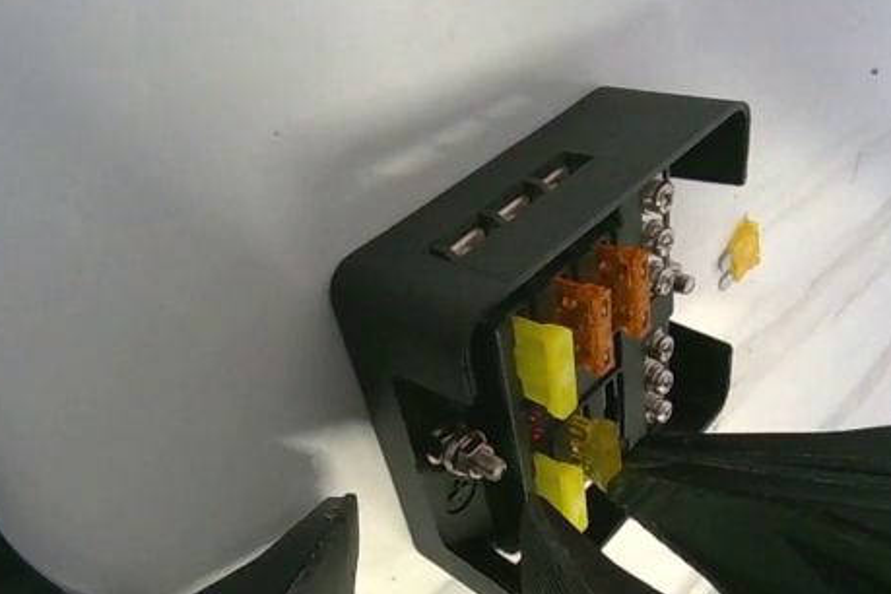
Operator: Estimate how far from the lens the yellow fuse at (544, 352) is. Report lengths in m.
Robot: Depth: 0.130 metres.
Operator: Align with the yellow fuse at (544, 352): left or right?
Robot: Going by the photo, right.
